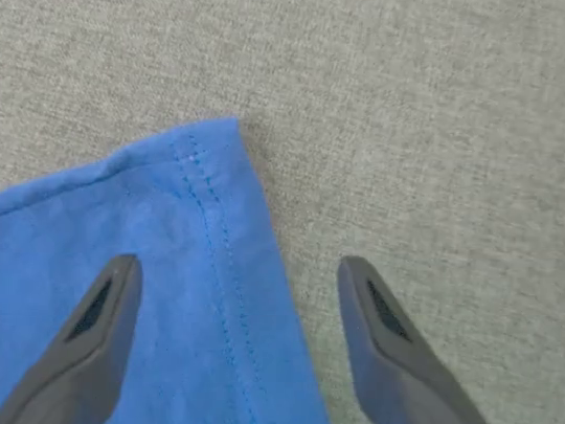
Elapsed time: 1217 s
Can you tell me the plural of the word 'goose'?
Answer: Geese
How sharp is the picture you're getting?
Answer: Somewhat soft and slightly blurry
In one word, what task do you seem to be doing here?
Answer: Folding
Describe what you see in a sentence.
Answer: A piece of blue fabric with stitched edges lies on a grey woven surface, with two dark gripper fingers reaching in from the bottom.
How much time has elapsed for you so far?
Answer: 1217 seconds
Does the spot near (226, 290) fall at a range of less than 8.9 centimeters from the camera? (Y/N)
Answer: N
